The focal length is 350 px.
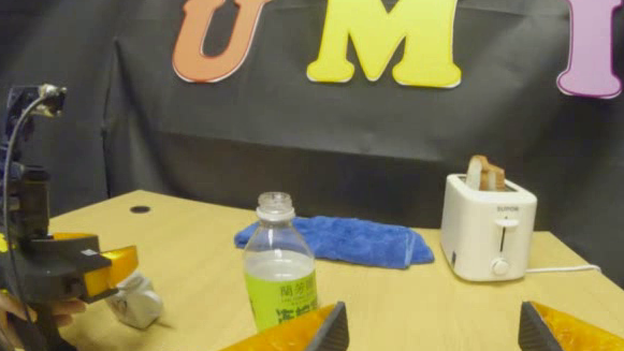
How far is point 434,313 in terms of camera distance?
1.330 feet

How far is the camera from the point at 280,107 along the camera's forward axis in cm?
83.1

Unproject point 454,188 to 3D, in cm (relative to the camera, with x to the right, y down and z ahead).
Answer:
(23.9, 2.7, 54.8)

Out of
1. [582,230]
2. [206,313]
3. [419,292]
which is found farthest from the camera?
[582,230]

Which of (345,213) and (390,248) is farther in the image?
(345,213)

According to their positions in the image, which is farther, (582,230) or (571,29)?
(582,230)

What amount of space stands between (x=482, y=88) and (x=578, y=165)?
0.28 metres

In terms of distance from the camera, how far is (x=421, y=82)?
2.237 ft

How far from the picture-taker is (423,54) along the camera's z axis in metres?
0.67

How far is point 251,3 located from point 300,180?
57.7 cm

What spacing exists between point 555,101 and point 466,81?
7.69 inches

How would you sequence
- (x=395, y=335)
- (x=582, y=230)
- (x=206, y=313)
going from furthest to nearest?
(x=582, y=230)
(x=206, y=313)
(x=395, y=335)

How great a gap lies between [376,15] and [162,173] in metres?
0.81

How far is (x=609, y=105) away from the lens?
0.49m

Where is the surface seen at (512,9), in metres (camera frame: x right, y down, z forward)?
(0.403, -0.418, 0.574)

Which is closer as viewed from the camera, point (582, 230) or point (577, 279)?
point (577, 279)

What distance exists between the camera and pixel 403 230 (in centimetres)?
68.1

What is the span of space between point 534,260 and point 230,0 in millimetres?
1088

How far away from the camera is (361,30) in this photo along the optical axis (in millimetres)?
731

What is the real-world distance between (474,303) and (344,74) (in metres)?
0.60

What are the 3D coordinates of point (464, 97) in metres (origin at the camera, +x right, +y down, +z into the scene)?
(0.308, -0.186, 0.645)

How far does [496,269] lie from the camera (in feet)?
1.48

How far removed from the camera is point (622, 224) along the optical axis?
0.50 m
